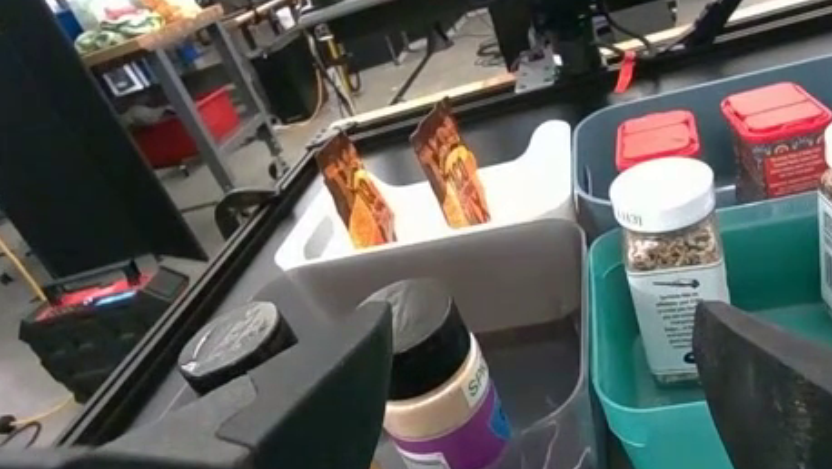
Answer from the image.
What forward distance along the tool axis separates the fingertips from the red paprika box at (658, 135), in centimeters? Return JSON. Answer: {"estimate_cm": 25.7}
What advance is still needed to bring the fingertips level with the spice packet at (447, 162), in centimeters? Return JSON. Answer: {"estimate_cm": 28.6}
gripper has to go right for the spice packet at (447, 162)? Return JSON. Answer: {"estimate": false}
